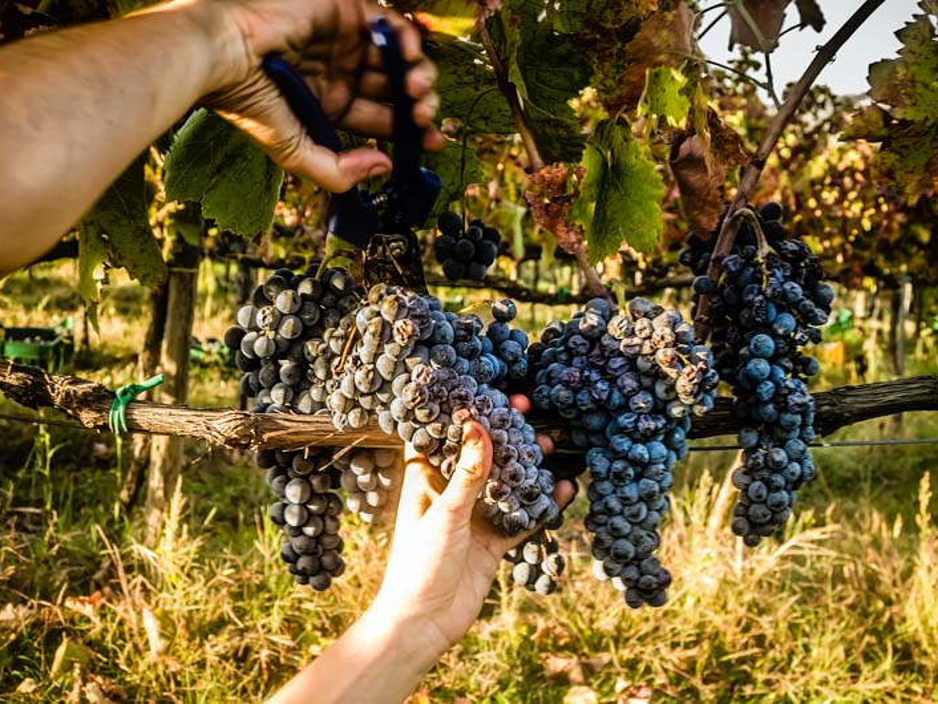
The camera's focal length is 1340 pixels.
The estimated length of the blue shear handle at pixel <323, 136> is 12 centimetres.
The width of the pruning shears is 6 centimetres.
The true length of the grape bunch at pixel <765, 360>, not its pixel size, is 23 centimetres.
